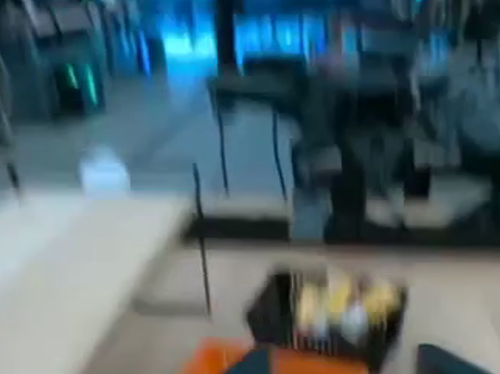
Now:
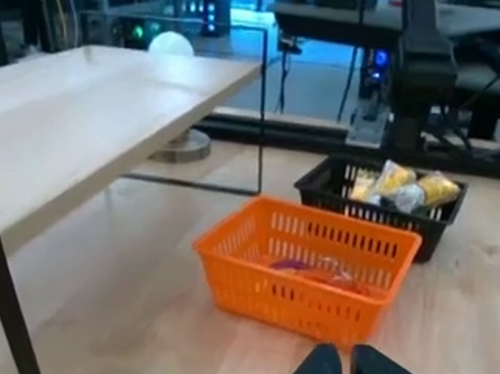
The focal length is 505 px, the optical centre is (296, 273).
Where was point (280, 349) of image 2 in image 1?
out of view
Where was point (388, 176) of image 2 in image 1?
[332, 295]
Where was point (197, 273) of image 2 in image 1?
out of view
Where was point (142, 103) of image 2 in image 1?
[80, 294]
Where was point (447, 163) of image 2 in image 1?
[388, 240]
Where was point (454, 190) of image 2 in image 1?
[396, 304]
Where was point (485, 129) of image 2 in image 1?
[422, 188]
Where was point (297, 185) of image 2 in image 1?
[245, 314]
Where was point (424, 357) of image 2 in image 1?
out of view
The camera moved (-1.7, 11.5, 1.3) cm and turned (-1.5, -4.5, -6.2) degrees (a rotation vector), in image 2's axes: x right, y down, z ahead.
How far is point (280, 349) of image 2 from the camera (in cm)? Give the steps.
Same point in image 1: out of view, so can't triangulate
Depth by eye ≈ 37.2 cm
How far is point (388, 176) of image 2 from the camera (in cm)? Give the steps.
Same point in image 1: (332, 295)
Lens distortion: small
With the camera's turn undone = (332, 295) rotated by (1.5, 4.5, 6.2) degrees = (370, 288)
Shift in y = 288 - 176 = 112 px
Pixels from centre = 288 - 273 = 15 px
Depth = (focal length * move down - pixels from centre * move ahead) / shift = (505 * 11.5 - 15 * 1.3) / 112 = (5807.5 - 19.5) / 112 = 5788 / 112 = 51.7 cm
